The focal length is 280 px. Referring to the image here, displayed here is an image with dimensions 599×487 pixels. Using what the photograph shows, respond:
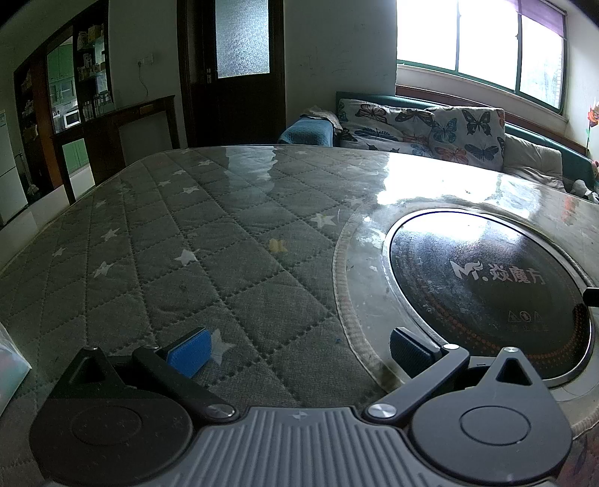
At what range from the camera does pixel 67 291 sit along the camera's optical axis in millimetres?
188

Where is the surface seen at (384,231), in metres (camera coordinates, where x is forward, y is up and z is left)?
(0.260, 0.031, -0.081)

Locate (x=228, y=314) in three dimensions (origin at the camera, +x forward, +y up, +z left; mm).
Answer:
(175, -32, 47)

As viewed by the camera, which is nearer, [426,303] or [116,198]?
[426,303]

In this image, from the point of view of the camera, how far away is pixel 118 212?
0.31m

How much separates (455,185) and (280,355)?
366 mm

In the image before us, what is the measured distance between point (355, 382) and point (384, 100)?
189.6 centimetres

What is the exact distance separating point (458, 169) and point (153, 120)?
241.1 cm

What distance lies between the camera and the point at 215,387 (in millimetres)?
133

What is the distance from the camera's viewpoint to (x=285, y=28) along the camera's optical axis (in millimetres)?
1416

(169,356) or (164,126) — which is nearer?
(169,356)

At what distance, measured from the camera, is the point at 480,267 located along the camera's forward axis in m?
0.22

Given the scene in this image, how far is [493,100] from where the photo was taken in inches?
69.91

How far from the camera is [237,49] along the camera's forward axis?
5.973 feet

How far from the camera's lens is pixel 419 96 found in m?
1.75

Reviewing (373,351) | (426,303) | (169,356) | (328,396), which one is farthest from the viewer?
(426,303)

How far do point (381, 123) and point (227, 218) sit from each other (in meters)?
1.57

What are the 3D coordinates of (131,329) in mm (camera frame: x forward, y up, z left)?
(161, -44, 115)

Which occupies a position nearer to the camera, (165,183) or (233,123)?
(165,183)

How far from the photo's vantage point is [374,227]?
0.26 meters

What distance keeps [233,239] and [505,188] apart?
1.486ft

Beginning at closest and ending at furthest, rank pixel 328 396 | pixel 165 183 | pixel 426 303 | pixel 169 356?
pixel 169 356
pixel 328 396
pixel 426 303
pixel 165 183

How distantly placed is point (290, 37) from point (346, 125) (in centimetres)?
80.8
